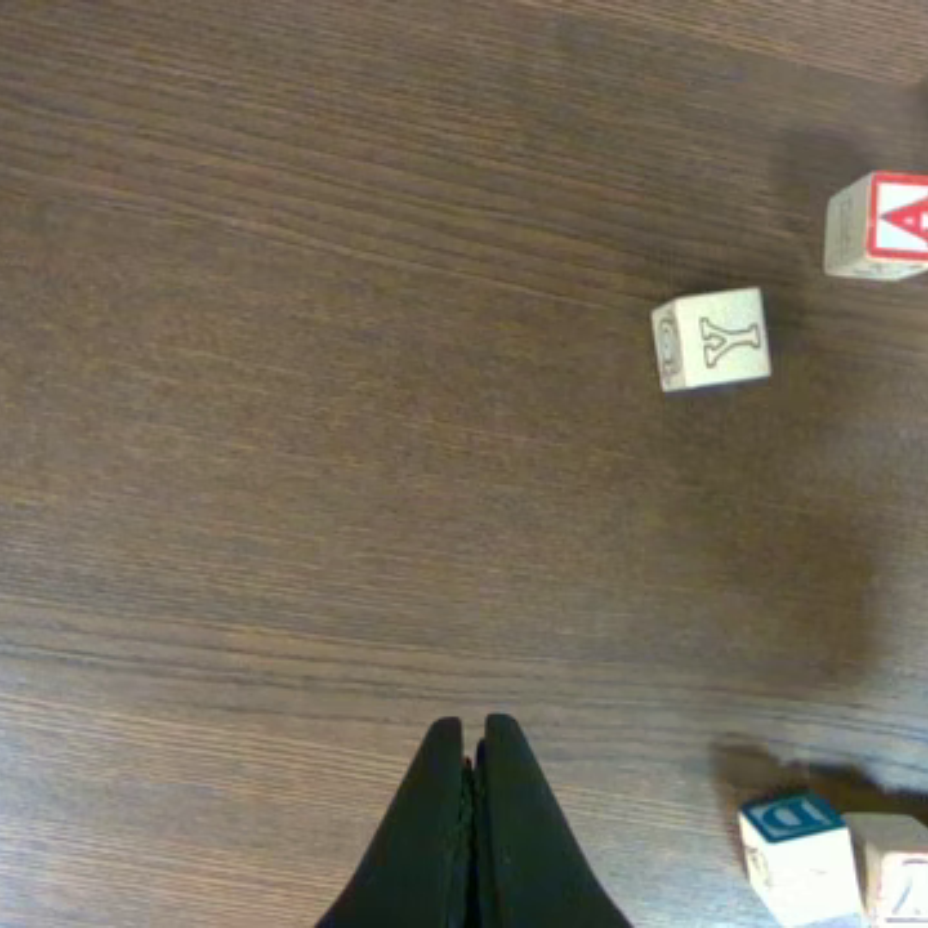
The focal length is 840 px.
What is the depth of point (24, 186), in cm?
29.6
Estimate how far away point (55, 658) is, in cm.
29.9
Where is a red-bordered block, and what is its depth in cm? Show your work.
Location: (911, 197)
Endpoints: (907, 258), (912, 176)
Size in pixels = sqrt((912 - 907)^2 + (258 - 176)^2) = 82 px
Actual size: about 2.8 cm
Depth = focal length * actual size / size in pixels = 840 * 2.8 / 82 = 28.7 cm
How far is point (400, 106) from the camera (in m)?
0.304
